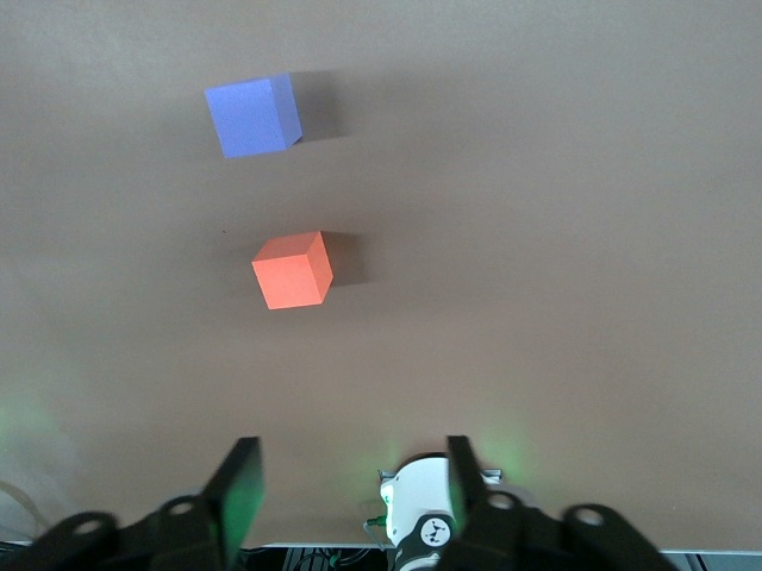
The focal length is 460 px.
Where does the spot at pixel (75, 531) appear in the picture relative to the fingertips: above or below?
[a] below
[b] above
a
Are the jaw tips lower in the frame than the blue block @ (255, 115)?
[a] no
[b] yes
b
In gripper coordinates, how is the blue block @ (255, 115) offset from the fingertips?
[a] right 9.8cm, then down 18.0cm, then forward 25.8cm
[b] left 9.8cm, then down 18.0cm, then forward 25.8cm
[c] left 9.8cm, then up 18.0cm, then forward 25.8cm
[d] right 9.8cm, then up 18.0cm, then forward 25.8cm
c
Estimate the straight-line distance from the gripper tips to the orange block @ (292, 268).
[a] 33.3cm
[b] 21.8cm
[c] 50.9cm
a
